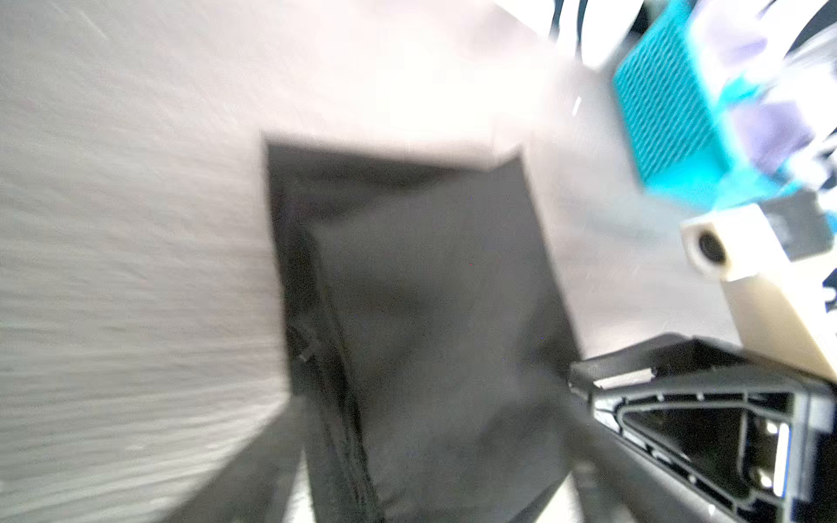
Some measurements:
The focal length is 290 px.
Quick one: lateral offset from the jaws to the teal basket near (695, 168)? Right: 331 millimetres
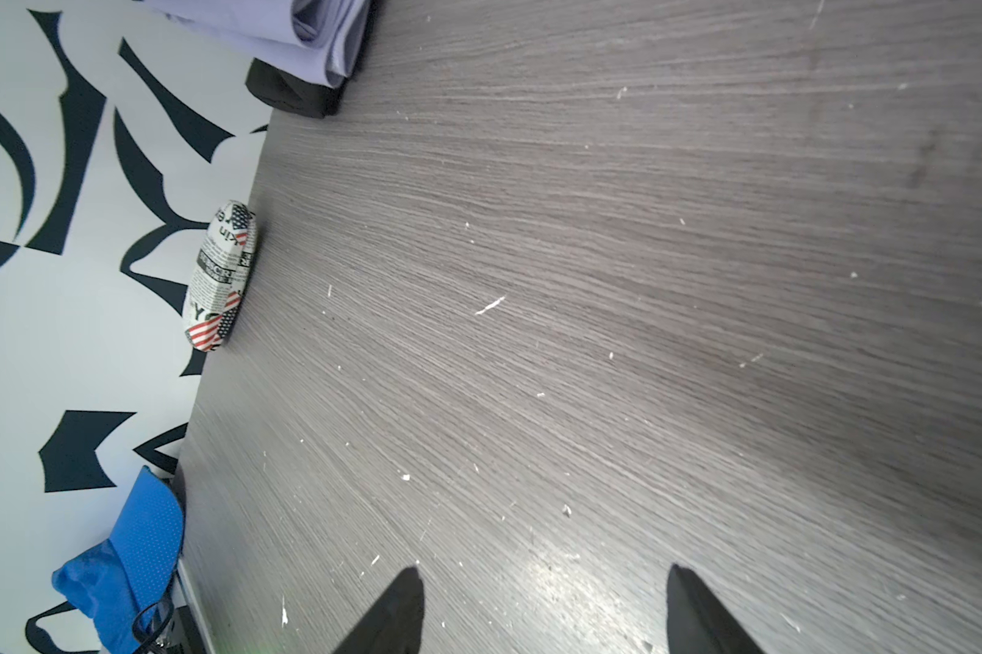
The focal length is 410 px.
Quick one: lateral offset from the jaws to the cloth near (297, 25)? Left: 191 millimetres
